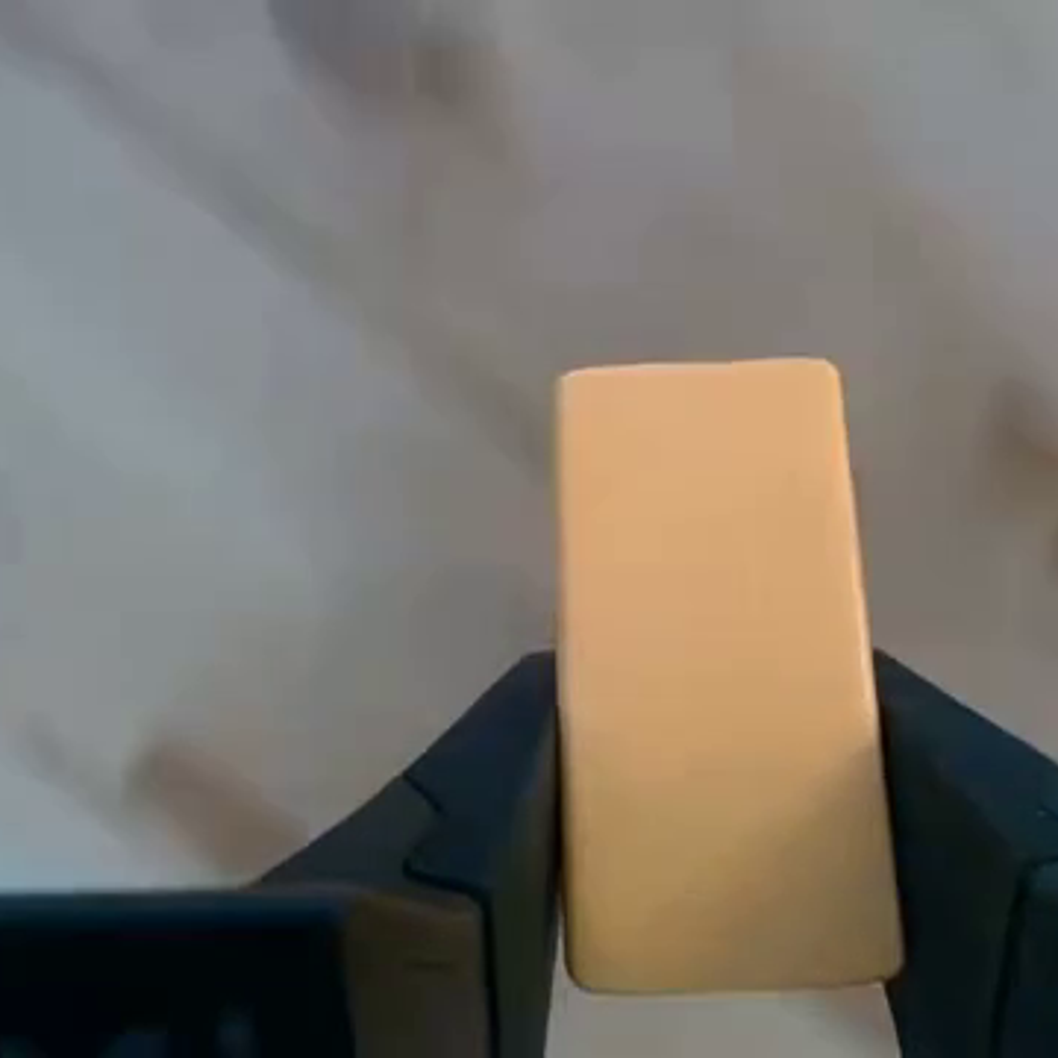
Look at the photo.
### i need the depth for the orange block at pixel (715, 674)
8.4 cm.

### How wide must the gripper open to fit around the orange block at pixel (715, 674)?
2.8 cm.

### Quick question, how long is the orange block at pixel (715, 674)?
5.5 cm.

